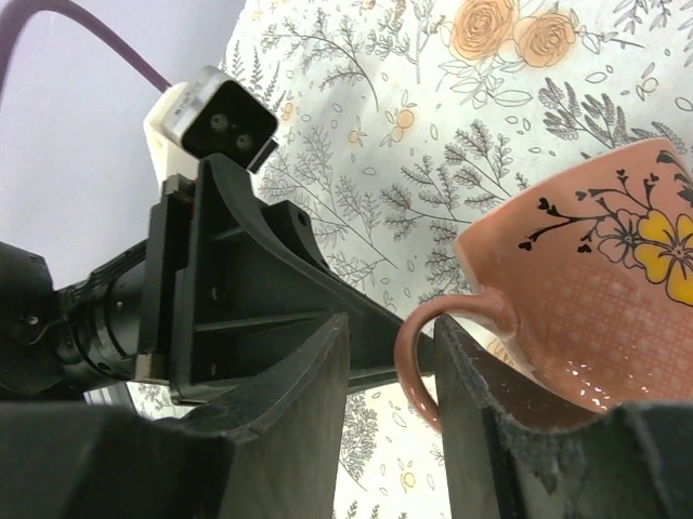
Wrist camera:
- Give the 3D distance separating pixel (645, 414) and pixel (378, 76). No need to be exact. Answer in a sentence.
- distance from pixel (645, 414) to pixel (378, 76) is roughly 29 centimeters
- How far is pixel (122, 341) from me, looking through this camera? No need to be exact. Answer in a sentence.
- In this image, the depth of pixel (122, 341) is roughly 21 centimeters.
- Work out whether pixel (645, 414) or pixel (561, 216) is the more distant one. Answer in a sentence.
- Of pixel (645, 414) and pixel (561, 216), the one sitting further away is pixel (561, 216).
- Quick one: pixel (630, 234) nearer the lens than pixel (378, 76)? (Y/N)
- Y
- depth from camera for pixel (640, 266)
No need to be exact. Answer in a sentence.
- The camera sees pixel (640, 266) at a depth of 12 centimeters.
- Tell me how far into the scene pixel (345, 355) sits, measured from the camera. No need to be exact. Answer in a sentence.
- Relative to the camera, pixel (345, 355) sits at a depth of 13 centimeters.
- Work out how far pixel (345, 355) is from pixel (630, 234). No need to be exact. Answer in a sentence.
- The actual distance between pixel (345, 355) and pixel (630, 234) is close to 9 centimeters.
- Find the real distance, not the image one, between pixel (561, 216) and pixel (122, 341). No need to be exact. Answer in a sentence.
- The 3D distance between pixel (561, 216) and pixel (122, 341) comes to 18 centimeters.
